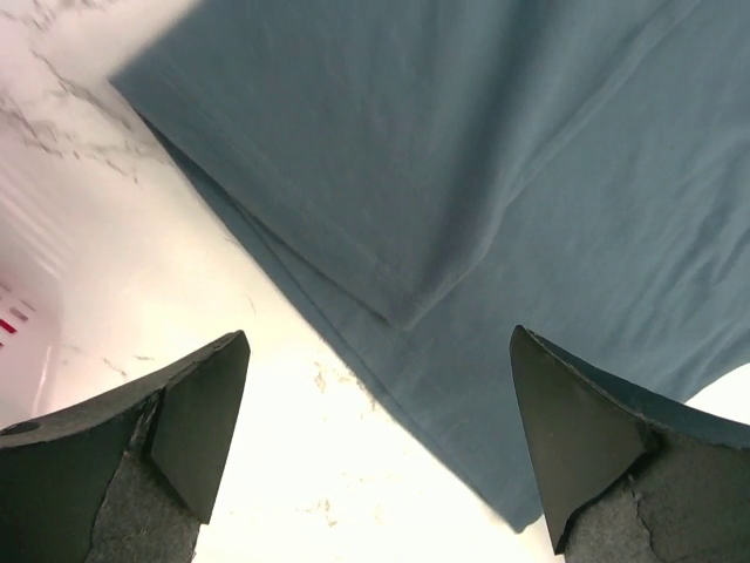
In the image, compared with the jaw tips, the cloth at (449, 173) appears higher.
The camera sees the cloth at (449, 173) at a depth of 21 centimeters.
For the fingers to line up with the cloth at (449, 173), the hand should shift 3 centimeters to the right.
